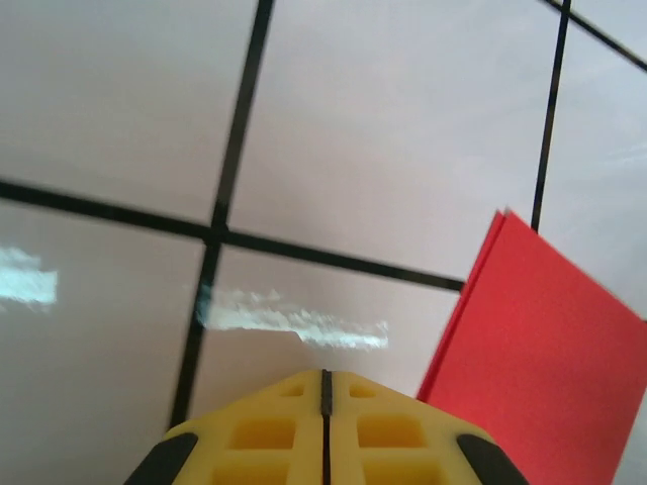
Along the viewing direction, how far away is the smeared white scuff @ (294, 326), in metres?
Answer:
Maybe 0.096 m.
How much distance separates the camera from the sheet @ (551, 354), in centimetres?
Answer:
Somewhere near 13.4 cm.
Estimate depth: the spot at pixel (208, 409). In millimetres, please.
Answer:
It's 87 mm away.
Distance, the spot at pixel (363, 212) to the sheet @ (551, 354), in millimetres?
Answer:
Somewhere around 86 mm.
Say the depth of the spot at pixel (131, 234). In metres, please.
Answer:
0.081 m from the camera.
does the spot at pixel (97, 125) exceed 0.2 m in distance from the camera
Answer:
no
